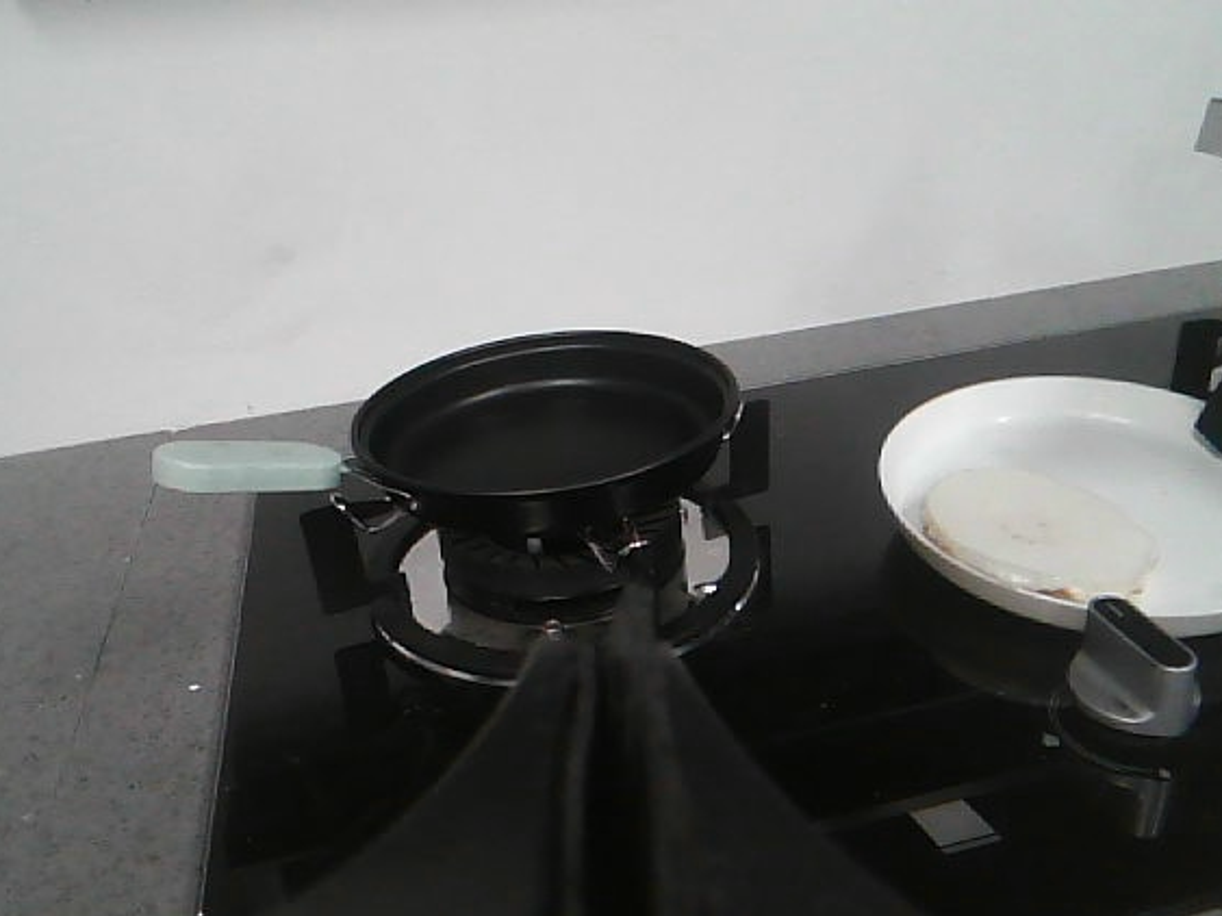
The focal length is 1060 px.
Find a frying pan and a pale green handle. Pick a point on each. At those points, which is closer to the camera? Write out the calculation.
Frying pan: at (552, 433), depth: about 50.5 cm
Pale green handle: at (185, 465), depth: about 37.0 cm
Depths: 37.0 < 50.5
Closer to the camera: pale green handle
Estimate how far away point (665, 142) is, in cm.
69.5
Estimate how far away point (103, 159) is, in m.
0.620
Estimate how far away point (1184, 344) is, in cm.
57.6
